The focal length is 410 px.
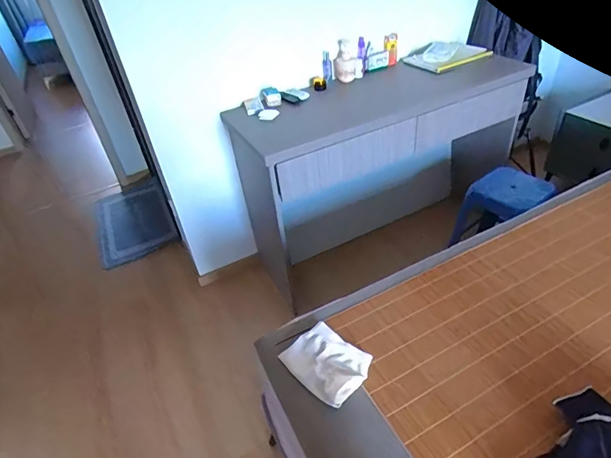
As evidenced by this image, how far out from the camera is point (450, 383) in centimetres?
88.4

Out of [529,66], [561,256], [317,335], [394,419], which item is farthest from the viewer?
[529,66]

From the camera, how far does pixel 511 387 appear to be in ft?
2.809

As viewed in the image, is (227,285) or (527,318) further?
(227,285)

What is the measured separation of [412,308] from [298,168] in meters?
0.615

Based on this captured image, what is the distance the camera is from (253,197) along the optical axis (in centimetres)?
205.6

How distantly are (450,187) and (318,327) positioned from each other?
4.921ft

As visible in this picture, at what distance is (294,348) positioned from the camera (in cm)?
95.6

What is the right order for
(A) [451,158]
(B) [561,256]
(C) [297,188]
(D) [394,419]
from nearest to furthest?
(D) [394,419]
(B) [561,256]
(C) [297,188]
(A) [451,158]

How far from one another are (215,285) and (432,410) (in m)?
1.493

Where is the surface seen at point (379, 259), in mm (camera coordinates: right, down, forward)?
(406, 170, 2234)

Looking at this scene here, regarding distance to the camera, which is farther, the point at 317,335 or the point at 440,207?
the point at 440,207

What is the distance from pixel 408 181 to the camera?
210.7cm

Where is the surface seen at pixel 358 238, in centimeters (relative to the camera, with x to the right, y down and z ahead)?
(28.9, 5.1, 221.8)

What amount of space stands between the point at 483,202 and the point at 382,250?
0.646m

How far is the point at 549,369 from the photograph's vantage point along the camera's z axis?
0.878 m

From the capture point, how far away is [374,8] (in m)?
1.861

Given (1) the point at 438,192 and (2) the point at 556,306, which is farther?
(1) the point at 438,192

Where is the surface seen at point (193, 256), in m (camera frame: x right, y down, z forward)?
(-0.582, 0.143, 2.114)

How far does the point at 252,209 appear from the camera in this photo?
2095 mm

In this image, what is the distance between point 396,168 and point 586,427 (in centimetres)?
114.0

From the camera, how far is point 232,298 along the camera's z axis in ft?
7.032

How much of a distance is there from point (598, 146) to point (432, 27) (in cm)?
108.1
